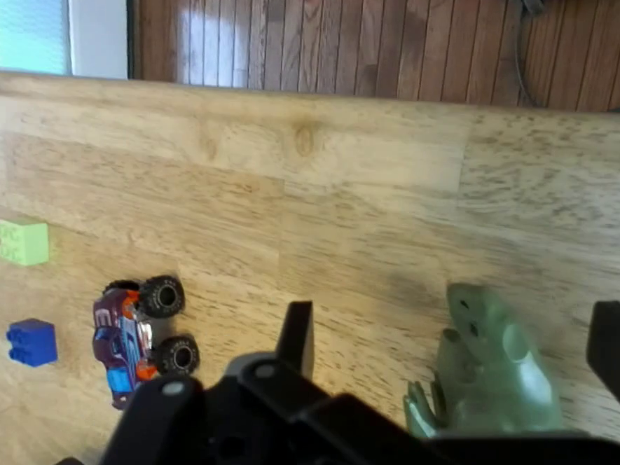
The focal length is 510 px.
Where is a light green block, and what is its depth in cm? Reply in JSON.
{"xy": [21, 239], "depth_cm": 39.2}
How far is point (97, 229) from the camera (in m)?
0.372
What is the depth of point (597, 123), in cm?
20.2
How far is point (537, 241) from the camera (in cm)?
21.7
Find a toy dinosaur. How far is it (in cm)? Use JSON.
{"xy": [494, 393], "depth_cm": 19.3}
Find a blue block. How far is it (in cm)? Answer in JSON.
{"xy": [31, 333], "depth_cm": 41.2}
